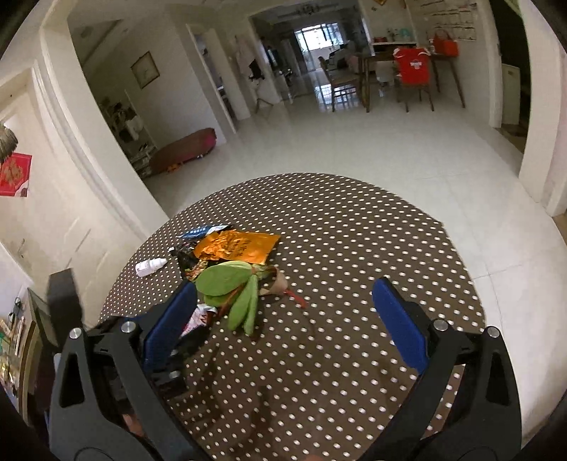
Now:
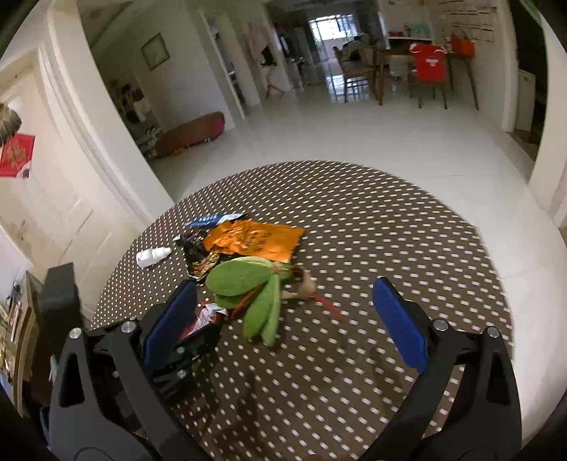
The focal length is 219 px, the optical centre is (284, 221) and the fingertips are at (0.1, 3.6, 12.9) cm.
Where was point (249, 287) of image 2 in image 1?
[232, 287]
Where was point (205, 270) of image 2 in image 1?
[196, 275]
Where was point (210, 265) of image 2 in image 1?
[200, 270]
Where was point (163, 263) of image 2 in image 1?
[160, 272]
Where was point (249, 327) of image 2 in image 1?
[232, 321]
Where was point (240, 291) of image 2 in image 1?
[224, 291]
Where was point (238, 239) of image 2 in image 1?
[223, 247]
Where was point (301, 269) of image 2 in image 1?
[276, 269]
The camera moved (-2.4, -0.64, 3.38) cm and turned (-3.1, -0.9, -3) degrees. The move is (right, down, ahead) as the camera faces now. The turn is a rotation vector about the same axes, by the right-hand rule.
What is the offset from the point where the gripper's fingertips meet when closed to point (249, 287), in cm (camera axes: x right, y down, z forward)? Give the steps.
Same point in image 1: (232, 287)
Lens distortion: too large to triangulate
Depth ≈ 20.0 cm
Right of the camera ≈ -3.4 cm
Down from the camera ≈ 6.3 cm
Offset = (right, down, depth) − fingertips = (-3.4, 6.3, 20.0) − (0.1, 3.6, 12.9) = (-3.5, 2.7, 7.1) cm
Between the fingers? no
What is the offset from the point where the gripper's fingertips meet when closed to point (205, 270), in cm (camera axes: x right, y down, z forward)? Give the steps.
Same point in image 1: (196, 275)
Lens distortion: too large to triangulate
Depth ≈ 24.2 cm
Right of the camera ≈ -9.3 cm
Down from the camera ≈ 5.8 cm
Offset = (right, down, depth) − fingertips = (-9.3, 5.8, 24.2) − (0.1, 3.6, 12.9) = (-9.4, 2.2, 11.3) cm
Between the fingers? no
